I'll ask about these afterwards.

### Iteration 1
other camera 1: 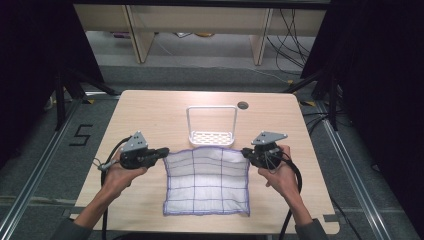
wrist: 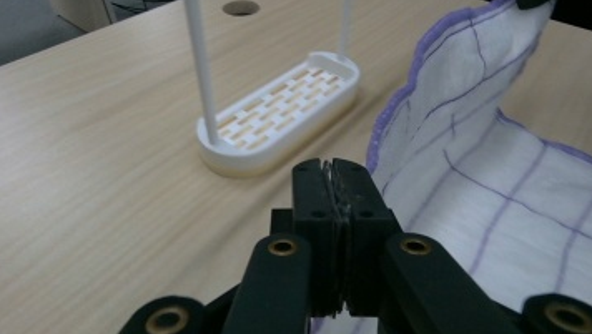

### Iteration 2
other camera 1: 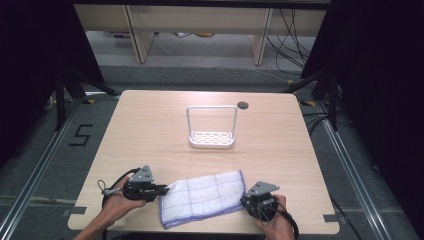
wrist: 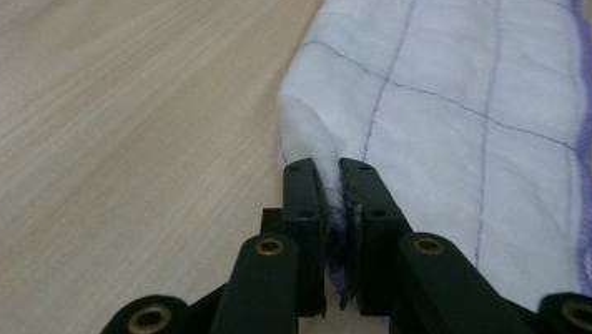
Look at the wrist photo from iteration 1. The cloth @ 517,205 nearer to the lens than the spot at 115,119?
yes
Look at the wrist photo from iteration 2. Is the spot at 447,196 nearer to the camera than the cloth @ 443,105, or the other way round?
spot at 447,196

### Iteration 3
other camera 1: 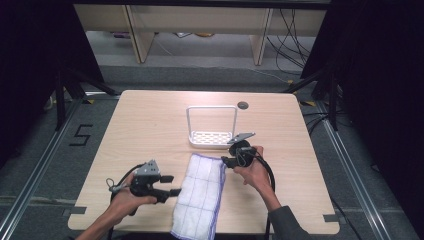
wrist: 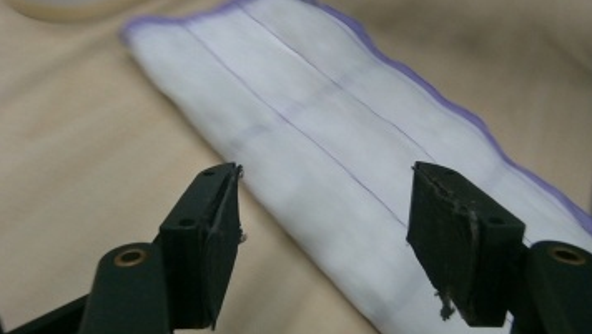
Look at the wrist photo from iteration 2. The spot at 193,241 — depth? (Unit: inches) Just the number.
4.7
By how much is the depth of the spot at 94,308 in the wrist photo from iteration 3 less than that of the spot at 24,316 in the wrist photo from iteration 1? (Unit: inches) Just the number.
5.7
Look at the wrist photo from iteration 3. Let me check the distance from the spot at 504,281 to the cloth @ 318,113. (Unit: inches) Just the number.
5.5
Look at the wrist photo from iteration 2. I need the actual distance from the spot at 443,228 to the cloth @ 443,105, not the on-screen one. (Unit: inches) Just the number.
2.4
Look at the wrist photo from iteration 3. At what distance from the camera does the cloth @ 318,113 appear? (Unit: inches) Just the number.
7.8
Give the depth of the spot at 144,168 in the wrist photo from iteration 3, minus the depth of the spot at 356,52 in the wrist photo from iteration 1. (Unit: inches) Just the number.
-9.5
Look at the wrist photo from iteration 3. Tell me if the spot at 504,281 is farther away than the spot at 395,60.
no
